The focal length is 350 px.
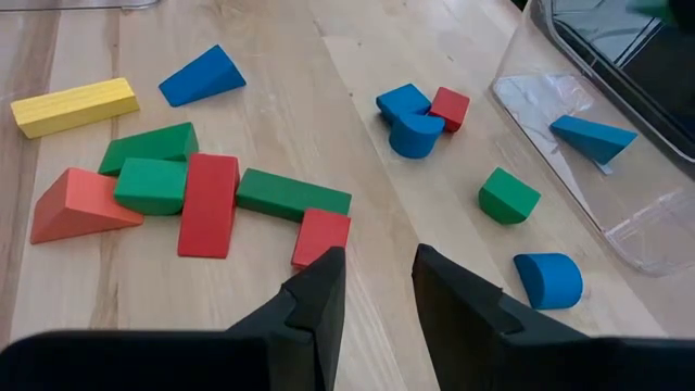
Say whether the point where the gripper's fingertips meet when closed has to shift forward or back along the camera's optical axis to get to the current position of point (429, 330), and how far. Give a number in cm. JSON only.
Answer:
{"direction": "back", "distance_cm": 1.9}

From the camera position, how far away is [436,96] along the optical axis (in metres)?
0.311

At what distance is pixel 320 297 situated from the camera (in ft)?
0.231

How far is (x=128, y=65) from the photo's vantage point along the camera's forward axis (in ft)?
0.978

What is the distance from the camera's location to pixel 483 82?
1.220ft

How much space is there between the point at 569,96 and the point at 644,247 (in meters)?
0.175

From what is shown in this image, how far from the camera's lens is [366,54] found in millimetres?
364

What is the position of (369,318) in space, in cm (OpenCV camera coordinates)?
(1.1, 7.3, 21.2)

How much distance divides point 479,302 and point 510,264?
0.203 m

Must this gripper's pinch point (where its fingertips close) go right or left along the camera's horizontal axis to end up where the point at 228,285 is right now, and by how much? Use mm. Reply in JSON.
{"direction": "left", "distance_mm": 83}

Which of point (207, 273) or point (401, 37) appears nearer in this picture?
point (207, 273)

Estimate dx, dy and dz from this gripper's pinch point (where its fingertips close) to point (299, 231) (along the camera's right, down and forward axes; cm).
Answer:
(-4.5, 0.5, 12.7)

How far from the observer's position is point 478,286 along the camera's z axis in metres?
0.077

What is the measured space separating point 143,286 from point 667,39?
49.9 cm

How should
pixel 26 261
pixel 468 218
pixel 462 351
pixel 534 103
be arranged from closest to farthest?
1. pixel 462 351
2. pixel 26 261
3. pixel 468 218
4. pixel 534 103

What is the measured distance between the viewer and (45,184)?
0.225 m

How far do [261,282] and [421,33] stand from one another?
338mm

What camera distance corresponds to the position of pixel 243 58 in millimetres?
329

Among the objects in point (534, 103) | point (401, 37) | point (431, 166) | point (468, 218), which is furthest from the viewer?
point (401, 37)

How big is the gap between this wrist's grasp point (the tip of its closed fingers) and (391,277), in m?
0.126

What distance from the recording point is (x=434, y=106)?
0.301 m

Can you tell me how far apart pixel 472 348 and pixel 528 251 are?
21.9 centimetres

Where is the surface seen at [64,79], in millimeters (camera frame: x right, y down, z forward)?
(-227, -93, 277)

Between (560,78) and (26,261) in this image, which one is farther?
(560,78)

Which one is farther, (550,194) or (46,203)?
(550,194)

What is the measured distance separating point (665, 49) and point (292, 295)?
1.510 ft

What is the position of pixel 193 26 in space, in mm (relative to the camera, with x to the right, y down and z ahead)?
(-154, -167, 344)
